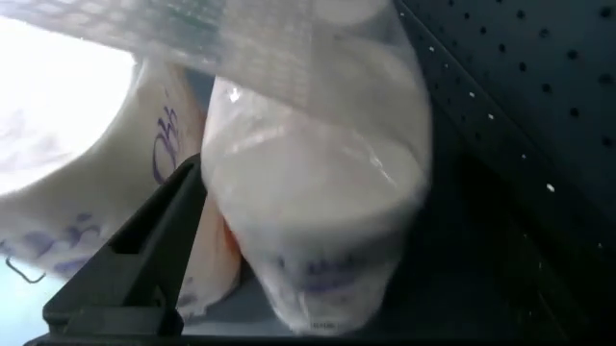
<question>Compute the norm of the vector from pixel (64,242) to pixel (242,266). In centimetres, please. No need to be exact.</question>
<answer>12 cm</answer>
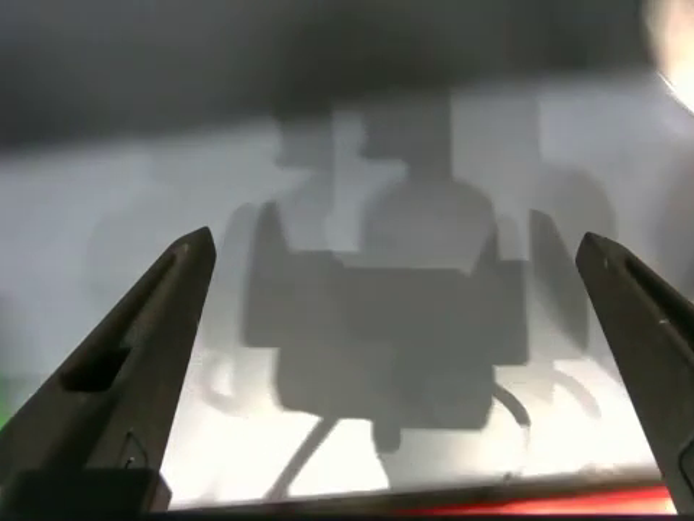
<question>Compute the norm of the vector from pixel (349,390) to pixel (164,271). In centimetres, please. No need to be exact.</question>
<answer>8 cm</answer>
